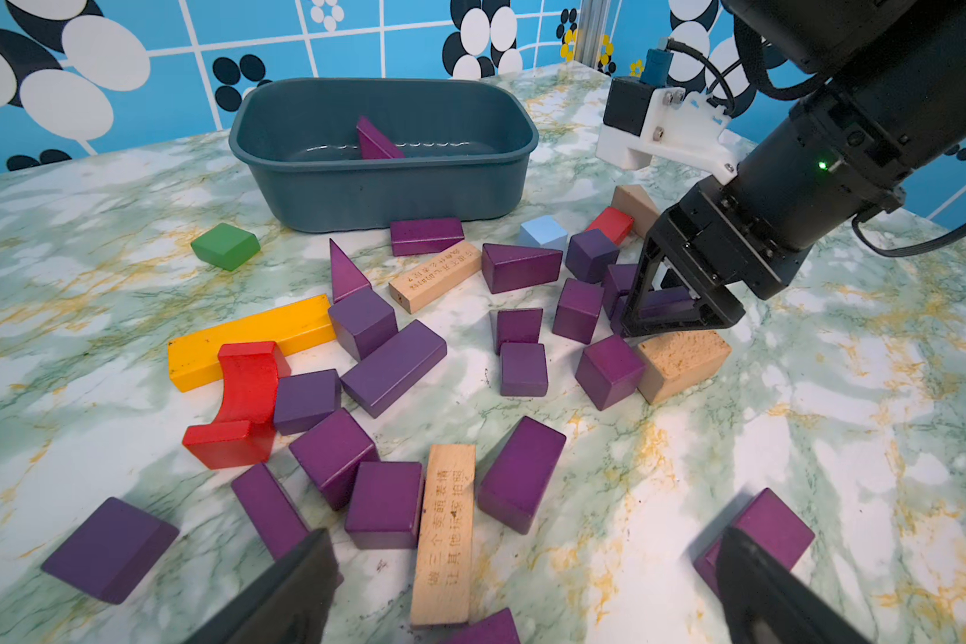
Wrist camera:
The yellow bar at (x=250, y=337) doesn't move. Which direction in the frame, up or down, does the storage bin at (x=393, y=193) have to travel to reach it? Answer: down
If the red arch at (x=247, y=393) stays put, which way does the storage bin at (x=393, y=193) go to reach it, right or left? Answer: left
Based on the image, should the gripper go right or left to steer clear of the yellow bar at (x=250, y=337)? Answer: right
